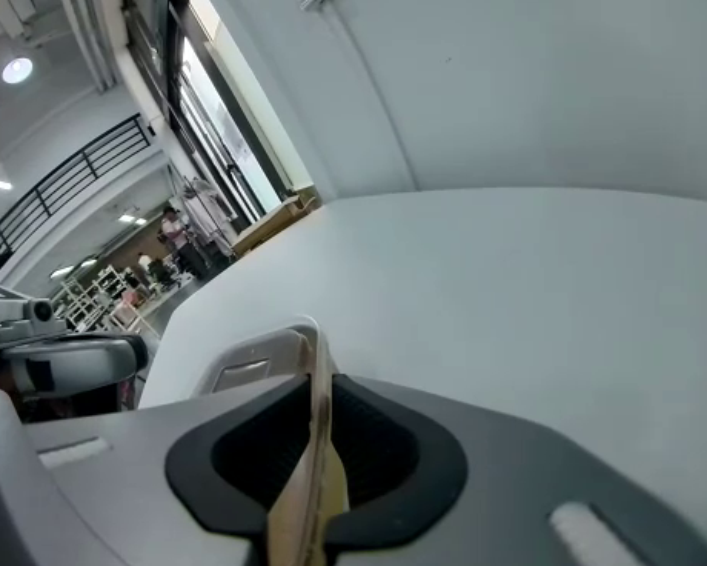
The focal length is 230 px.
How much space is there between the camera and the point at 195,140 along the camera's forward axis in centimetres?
230.3

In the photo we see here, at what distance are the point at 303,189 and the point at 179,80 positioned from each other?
2077 millimetres

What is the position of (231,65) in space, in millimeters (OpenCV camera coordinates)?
(-796, -1507, 1046)

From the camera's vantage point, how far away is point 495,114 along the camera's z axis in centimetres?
30.2

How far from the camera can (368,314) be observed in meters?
0.26

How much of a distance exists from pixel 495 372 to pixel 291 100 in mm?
790

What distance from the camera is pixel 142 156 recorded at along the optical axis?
9.526 feet

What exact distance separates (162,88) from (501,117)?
3.66 metres

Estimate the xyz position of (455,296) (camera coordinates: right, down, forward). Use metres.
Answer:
(0.100, 0.014, 0.222)

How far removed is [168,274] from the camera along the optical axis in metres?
3.79

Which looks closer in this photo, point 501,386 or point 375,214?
point 501,386

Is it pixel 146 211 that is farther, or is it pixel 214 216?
pixel 146 211

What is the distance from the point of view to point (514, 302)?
186mm

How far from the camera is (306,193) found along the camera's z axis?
1601 millimetres

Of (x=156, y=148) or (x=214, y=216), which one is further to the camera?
(x=156, y=148)

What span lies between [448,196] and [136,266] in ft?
18.86

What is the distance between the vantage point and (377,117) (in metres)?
0.45

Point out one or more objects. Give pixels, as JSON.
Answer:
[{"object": "thin tray wall", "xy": [302, 491]}]
